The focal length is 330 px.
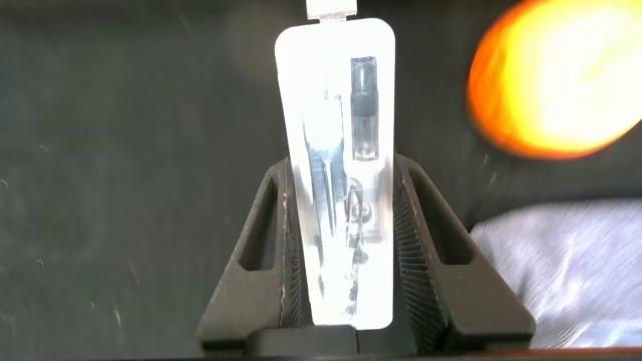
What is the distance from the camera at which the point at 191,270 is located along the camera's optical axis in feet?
0.656

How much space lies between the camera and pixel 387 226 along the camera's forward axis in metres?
0.117

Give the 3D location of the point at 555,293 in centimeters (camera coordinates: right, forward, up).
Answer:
(14.1, 18.8, -6.7)

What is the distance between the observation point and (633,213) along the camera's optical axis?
19.9 centimetres

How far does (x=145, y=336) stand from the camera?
0.688 ft

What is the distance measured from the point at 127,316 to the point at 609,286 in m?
0.302

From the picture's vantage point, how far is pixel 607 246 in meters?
0.195

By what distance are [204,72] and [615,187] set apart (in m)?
0.262

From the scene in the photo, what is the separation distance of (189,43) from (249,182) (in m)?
0.082

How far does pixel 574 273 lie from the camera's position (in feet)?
0.640

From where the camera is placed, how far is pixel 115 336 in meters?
0.209

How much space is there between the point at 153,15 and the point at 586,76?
0.657 feet

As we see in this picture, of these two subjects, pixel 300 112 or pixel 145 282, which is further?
pixel 145 282

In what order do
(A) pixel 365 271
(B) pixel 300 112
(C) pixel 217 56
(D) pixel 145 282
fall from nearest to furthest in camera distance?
(B) pixel 300 112 → (A) pixel 365 271 → (C) pixel 217 56 → (D) pixel 145 282

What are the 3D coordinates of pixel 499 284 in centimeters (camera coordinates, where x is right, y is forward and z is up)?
(4.1, 7.1, -2.3)

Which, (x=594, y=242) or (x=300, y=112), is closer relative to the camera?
(x=300, y=112)

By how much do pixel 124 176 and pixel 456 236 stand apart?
7.07 inches

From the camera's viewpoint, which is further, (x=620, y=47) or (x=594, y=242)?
(x=594, y=242)

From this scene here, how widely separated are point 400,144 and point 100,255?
0.193 meters

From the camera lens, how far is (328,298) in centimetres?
12.7

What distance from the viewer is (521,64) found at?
0.133 meters

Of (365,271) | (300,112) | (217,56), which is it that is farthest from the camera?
(217,56)

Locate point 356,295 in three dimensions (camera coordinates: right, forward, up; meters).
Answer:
(0.016, 0.127, -0.045)
